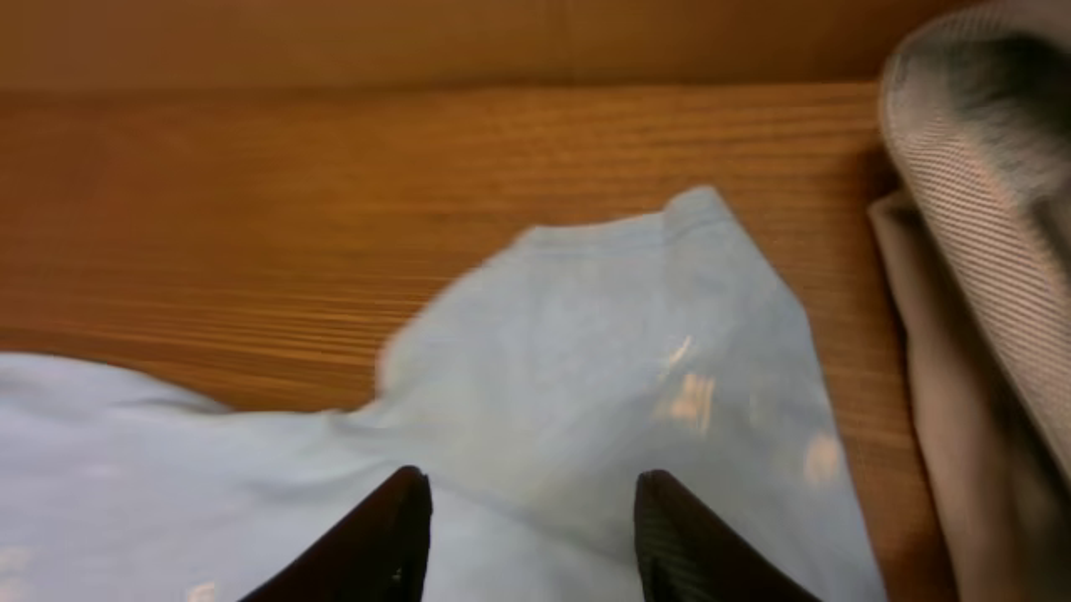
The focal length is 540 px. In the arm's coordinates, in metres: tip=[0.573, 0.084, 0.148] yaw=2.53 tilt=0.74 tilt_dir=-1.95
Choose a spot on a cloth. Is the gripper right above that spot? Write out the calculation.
Cloth: pixel (608, 360)
Going straight down, the gripper lands at: (603, 477)
Gap right in the picture ≈ 0.004 m
Gap up in the picture ≈ 0.049 m
Picture right, in the arm's axes = (cos(yaw), sin(yaw)) = (cos(2.53), sin(2.53)) = (-0.819, 0.574)
Picture up, in the arm's axes = (-sin(yaw), cos(yaw)) = (-0.574, -0.819)
Move = gap right · picture right + gap up · picture up = 0.004 · (-0.819, 0.574) + 0.049 · (-0.574, -0.819) = (-0.031, -0.038) m
Goal = tip + move = (0.573, 0.084) + (-0.031, -0.038) = (0.542, 0.046) m
Distance to move = √((-0.031)² + (-0.038)²) = 0.049 m
Lined up (within 0.02 m)? 0.049 ≥ 0.02, so no
